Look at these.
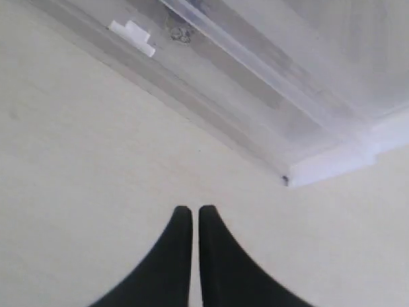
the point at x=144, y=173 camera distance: 21 cm
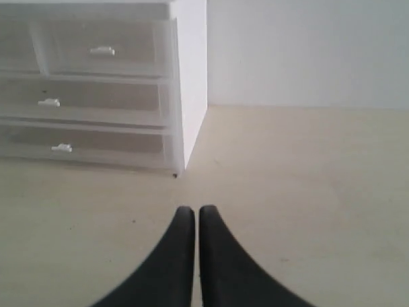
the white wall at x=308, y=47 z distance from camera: 61 cm
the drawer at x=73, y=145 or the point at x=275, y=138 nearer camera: The drawer at x=73, y=145
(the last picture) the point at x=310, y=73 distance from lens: 63 cm
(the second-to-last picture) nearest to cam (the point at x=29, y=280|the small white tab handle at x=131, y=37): The point at x=29, y=280
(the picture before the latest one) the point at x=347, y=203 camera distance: 32 cm
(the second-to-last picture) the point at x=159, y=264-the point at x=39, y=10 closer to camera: The point at x=159, y=264
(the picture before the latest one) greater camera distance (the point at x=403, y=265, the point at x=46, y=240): The point at x=403, y=265
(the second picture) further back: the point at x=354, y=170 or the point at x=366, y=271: The point at x=354, y=170
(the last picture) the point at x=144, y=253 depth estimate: 36 cm
